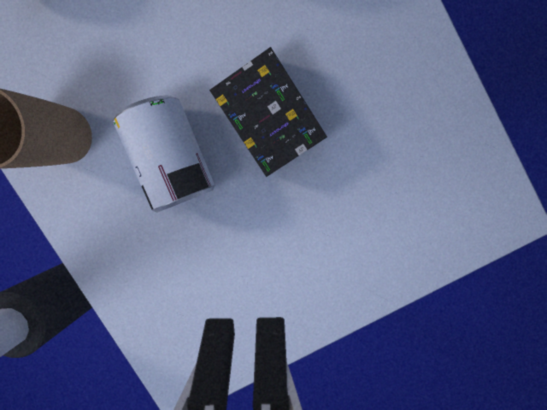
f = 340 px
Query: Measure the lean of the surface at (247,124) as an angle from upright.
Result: 90°
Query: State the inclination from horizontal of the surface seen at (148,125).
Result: 11°
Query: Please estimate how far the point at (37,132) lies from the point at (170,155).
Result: 123 millimetres
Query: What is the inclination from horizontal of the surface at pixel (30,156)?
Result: 89°
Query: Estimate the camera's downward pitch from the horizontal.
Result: 82°
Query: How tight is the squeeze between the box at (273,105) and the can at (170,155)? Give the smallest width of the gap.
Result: 37 millimetres
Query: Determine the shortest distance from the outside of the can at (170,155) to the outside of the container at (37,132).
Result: 49 millimetres
